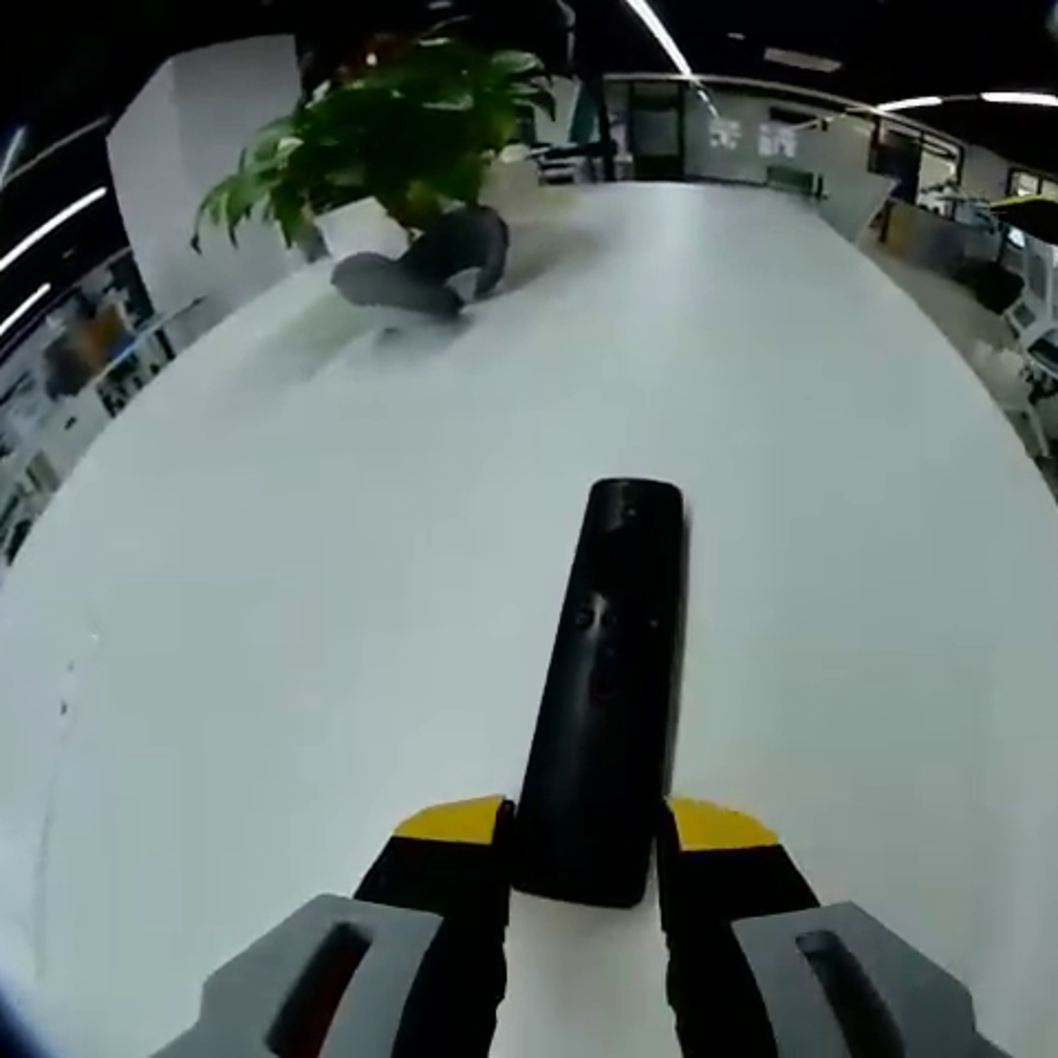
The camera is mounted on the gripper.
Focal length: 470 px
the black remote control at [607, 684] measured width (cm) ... 3.8
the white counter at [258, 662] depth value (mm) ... 155
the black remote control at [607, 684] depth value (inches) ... 4.8
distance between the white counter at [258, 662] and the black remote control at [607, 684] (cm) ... 14.6
